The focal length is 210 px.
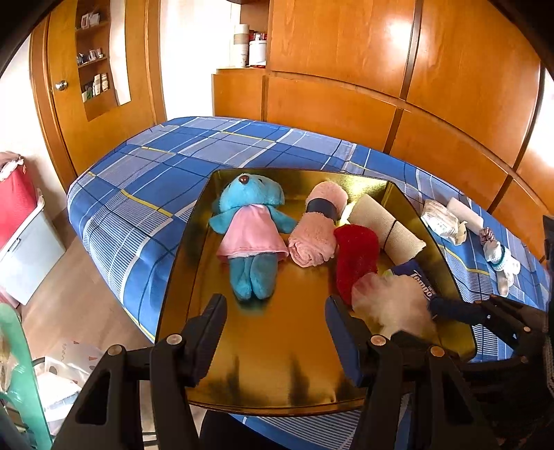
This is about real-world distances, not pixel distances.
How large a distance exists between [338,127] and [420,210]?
32.8 cm

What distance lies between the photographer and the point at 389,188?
288 millimetres

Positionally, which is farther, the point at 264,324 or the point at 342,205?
the point at 342,205

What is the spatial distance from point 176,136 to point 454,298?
665mm

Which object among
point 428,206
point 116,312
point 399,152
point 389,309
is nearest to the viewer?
point 389,309

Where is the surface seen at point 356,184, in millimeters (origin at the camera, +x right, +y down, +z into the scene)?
(120, -84, 292)

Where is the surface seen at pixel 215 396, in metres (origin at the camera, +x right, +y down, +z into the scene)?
(-0.050, 0.128, 0.136)

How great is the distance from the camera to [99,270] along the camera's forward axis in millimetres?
244

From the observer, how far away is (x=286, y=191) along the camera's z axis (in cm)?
30.2

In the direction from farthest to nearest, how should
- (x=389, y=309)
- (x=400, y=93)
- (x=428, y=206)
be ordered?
1. (x=400, y=93)
2. (x=428, y=206)
3. (x=389, y=309)

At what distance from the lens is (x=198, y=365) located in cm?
6.7

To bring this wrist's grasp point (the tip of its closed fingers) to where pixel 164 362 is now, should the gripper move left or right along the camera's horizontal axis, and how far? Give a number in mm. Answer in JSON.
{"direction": "left", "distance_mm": 39}

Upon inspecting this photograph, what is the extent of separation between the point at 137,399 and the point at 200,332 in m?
0.043

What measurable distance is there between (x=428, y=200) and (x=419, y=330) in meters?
0.290

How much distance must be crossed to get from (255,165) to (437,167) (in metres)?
0.470

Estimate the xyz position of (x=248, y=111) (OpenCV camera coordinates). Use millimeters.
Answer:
(-88, -423, 596)

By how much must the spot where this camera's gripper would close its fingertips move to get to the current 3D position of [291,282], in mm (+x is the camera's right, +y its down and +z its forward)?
(16, 8, 88)

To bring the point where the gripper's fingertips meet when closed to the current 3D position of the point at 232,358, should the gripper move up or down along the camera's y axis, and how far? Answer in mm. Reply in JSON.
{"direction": "down", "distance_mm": 67}

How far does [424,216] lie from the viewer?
0.286m

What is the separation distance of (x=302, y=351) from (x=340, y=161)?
14.66 inches

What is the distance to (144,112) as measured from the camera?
1.203 m

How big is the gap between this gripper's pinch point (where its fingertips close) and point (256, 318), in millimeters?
73

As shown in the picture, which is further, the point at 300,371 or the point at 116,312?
the point at 116,312

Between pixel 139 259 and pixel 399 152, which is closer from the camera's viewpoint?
pixel 139 259

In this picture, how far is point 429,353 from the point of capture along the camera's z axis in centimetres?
6.0

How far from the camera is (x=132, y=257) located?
0.227 m

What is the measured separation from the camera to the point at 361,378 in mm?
61
